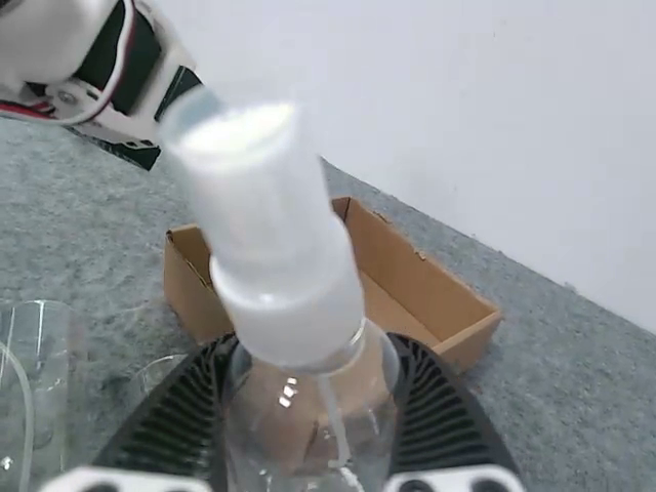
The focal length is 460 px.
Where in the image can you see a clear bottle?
(308, 421)

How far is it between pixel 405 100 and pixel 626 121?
0.194 m

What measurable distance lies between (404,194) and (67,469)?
384 mm

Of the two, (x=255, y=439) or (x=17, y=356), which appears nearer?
(x=255, y=439)

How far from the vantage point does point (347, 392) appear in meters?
0.100

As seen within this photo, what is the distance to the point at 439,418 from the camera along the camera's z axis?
0.300 ft

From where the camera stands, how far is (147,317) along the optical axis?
0.286 metres

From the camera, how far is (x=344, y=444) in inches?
3.95

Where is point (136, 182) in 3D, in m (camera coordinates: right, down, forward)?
(-0.176, -0.056, 0.405)

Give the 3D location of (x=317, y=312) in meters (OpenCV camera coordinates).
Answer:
(-0.004, 0.013, 0.090)

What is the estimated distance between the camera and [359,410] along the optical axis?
100mm

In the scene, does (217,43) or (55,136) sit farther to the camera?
(217,43)

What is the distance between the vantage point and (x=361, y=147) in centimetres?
51.2

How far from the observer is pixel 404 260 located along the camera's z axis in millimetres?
339

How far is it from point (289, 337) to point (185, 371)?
26mm

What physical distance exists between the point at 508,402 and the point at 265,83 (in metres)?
0.434

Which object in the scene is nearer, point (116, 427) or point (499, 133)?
point (116, 427)

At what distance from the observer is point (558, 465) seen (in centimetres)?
27.1
